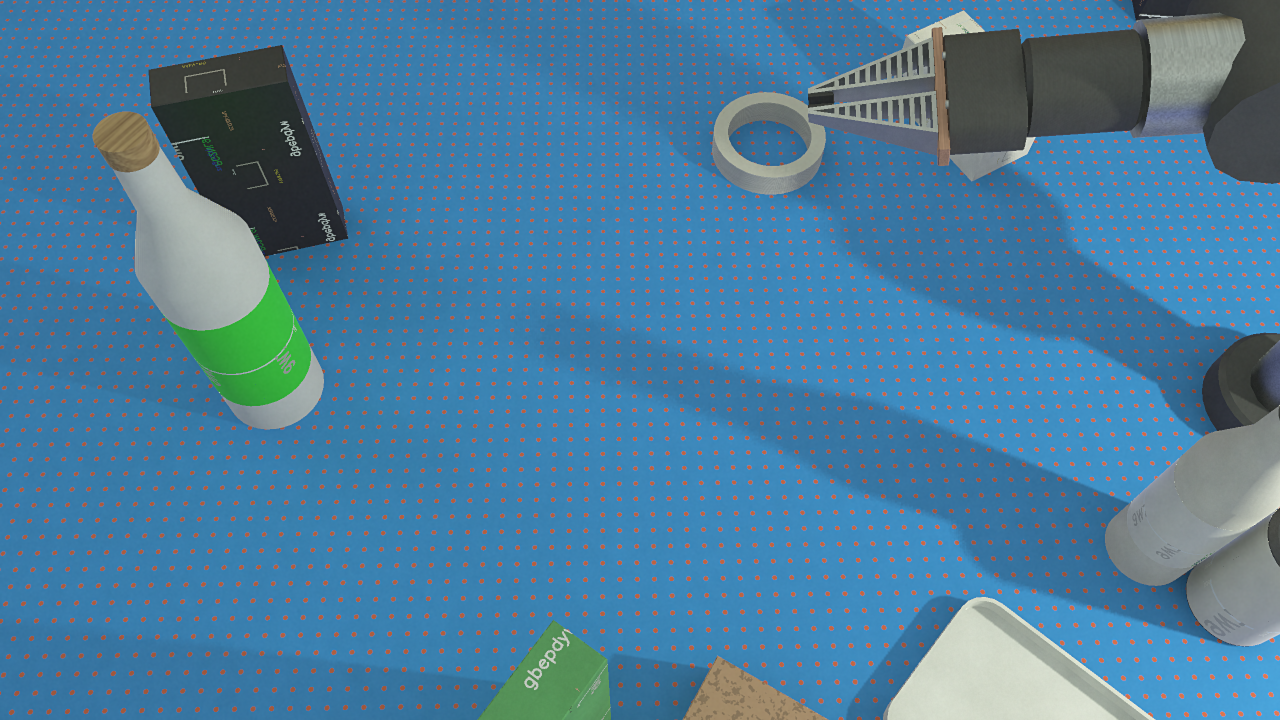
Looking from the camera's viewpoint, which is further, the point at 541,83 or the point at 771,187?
the point at 541,83

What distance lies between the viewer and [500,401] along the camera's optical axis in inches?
33.25

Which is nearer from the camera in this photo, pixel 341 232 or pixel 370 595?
pixel 370 595

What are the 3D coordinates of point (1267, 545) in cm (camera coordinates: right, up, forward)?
(39.9, -11.8, 67.0)

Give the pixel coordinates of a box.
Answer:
(251, 146)

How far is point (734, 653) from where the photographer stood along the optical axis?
747mm

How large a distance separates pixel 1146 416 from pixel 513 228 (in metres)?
0.549

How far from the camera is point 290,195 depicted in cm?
85.6

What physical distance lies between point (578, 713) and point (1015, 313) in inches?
20.62

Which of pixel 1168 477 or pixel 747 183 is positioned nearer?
pixel 1168 477

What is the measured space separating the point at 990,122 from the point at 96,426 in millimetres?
695

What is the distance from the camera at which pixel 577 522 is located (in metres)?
0.794

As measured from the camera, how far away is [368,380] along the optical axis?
85.3cm

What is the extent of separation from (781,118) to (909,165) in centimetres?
12.6

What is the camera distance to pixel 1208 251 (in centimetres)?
92.6

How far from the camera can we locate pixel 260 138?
0.795 meters

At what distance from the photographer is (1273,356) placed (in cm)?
79.4

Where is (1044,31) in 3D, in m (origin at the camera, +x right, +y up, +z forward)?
(0.407, 0.331, 1.059)
